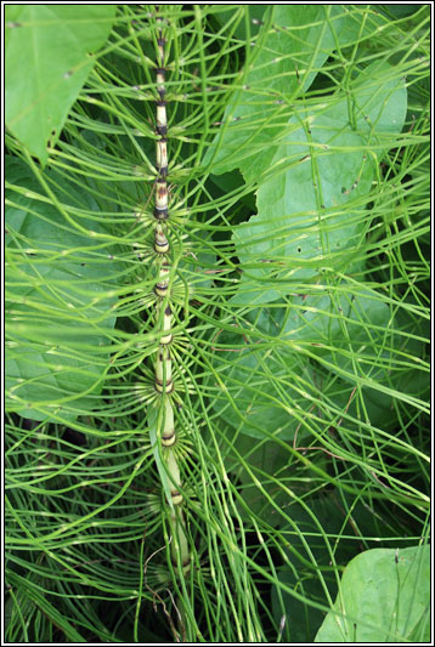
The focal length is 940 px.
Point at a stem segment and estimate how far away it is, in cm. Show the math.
Pixel: (164, 313)
Edges: (159, 17), (174, 561)
Size in the image = sqrt((174 - 159)^2 + (561 - 17)^2) = 544 px
Real size ≈ 45.4 cm
Distance from the camera = focal length * real size / size in the image = 940 * 45.4 / 544 = 78.4 cm
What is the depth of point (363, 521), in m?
0.95
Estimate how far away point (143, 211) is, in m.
0.73
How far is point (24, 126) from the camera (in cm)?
60.3
